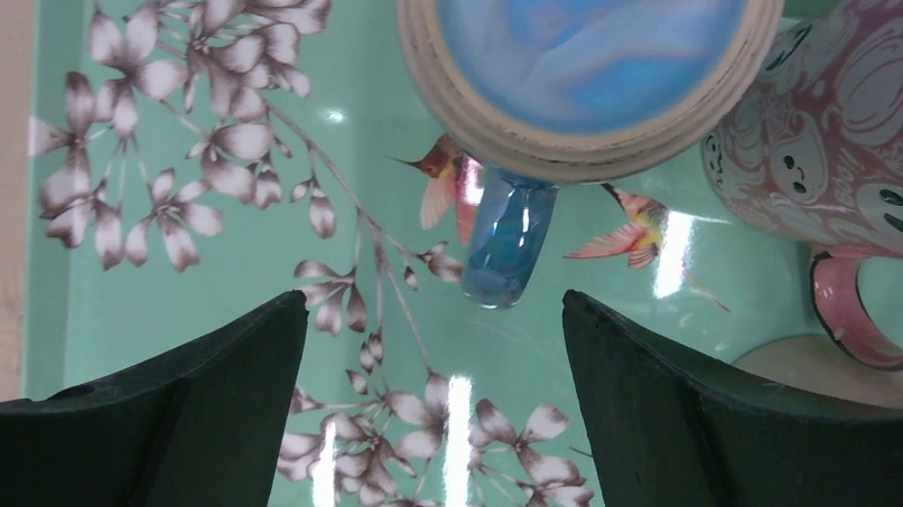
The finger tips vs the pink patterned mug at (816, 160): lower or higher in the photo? Lower.
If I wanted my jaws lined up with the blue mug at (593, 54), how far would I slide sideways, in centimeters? Right by 3.5 centimeters.
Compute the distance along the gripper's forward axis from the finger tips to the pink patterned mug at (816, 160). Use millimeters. Approx. 26 millimeters.
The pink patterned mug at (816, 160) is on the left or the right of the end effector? Right.
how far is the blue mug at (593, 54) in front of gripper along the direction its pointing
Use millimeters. Approx. 18 millimeters.
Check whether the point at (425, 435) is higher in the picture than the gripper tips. No.
